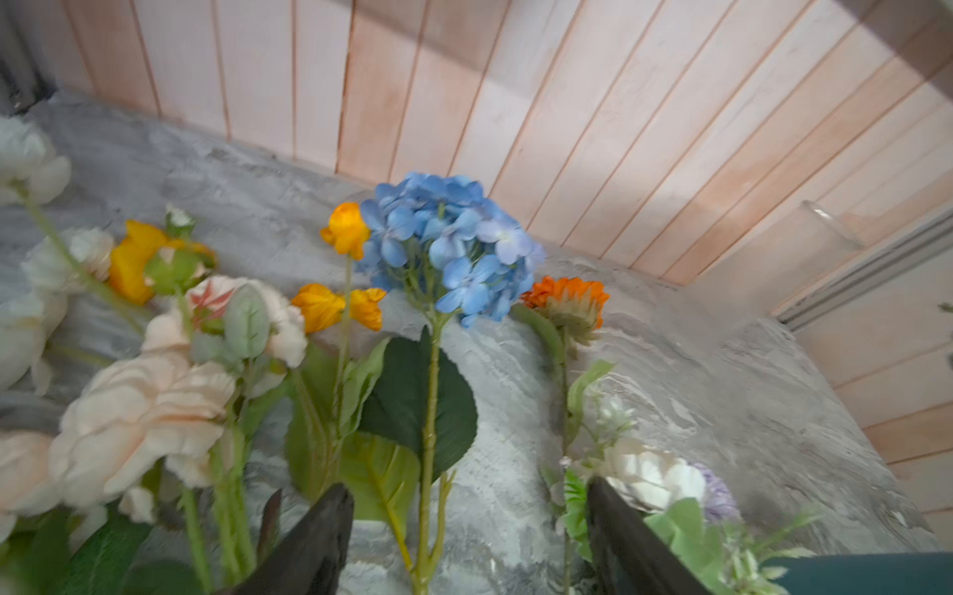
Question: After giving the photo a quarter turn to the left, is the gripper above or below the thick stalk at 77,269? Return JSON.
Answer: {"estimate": "above"}

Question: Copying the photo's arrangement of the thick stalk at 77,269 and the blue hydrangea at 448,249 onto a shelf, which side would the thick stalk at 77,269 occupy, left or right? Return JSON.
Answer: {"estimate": "left"}

